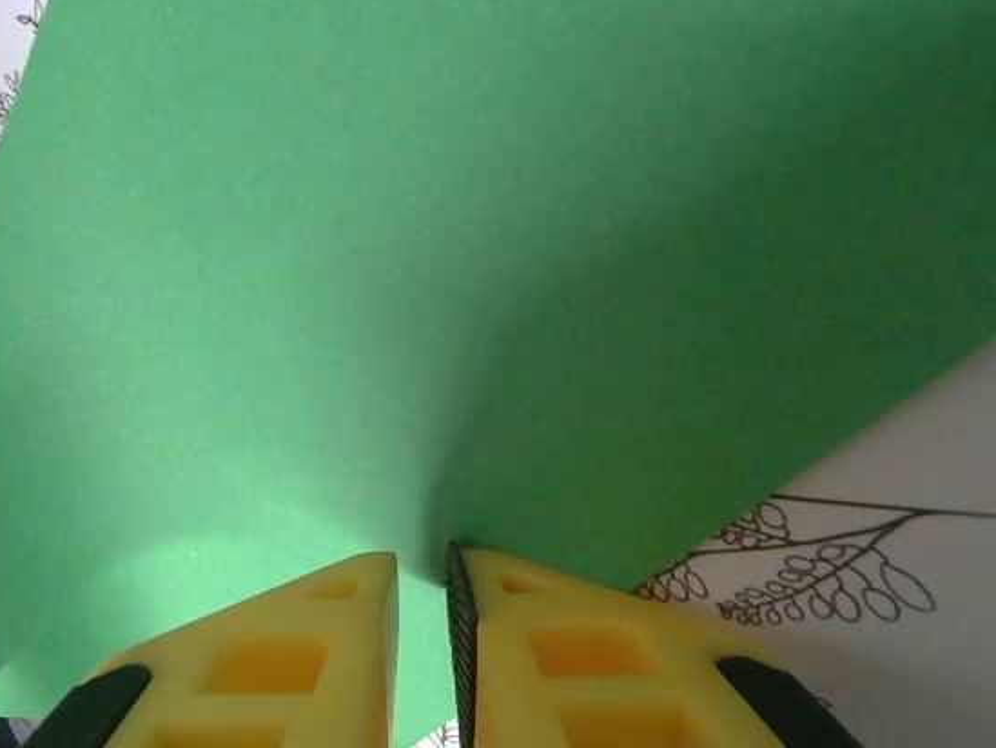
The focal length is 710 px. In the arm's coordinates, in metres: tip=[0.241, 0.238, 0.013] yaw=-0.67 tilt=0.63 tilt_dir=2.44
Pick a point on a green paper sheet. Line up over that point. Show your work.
Green paper sheet: at (514, 213)
Going straight down, the gripper lands at: (431, 579)
Gap right in the image ≈ 0.009 m
Gap up in the image ≈ 0.051 m
Image right, in the arm's axes = (cos(yaw), sin(yaw)) = (cos(-0.67), sin(-0.67)) = (0.784, -0.621)
Image up, in the arm's axes = (-sin(yaw), cos(yaw)) = (0.621, 0.784)
Move = gap right × image right + gap up × image up = 0.009 × (0.784, -0.621) + 0.051 × (0.621, 0.784) = (0.039, 0.034) m
New position = tip + move = (0.241, 0.238) + (0.039, 0.034) = (0.280, 0.272) m
Distance to move = √(0.039² + 0.034²) = 0.052 m
Already lined up (within 0.02 m)? 0.052 ≥ 0.02, so no
